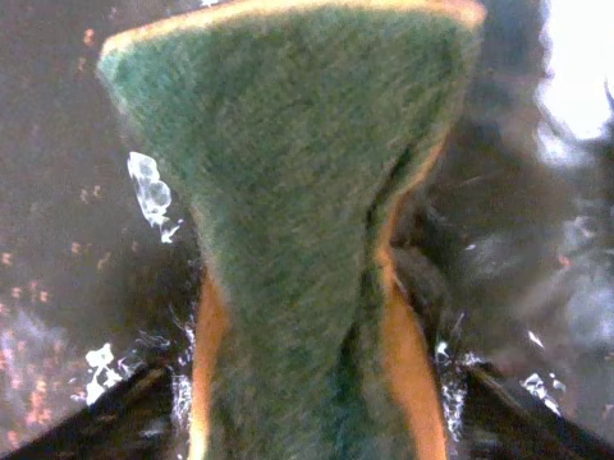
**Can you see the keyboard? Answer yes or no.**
No

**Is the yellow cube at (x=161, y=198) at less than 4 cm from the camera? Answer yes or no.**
Not found

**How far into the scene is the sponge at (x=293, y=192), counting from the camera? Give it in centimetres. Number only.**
8.4

